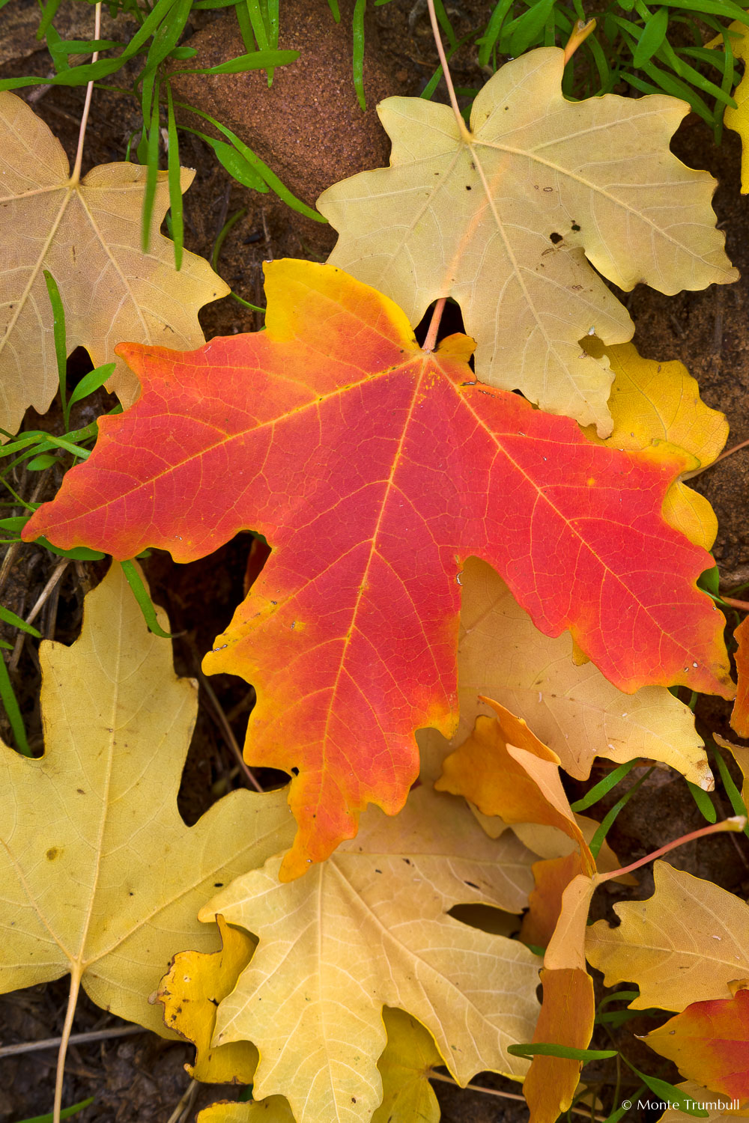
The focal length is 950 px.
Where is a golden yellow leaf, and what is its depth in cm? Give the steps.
Position in the image: (530, 222)
Edge pixels: (321, 195), (726, 256)
Span in pixels = sqrt((726 - 321)^2 + (256 - 195)^2) = 410 px
Actual span: about 5.9 cm
Distance = focal length * actual span / span in pixels = 950 * 5.9 / 410 = 13.7 cm
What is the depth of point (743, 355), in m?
0.156
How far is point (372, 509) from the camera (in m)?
0.133
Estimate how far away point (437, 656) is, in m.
0.132
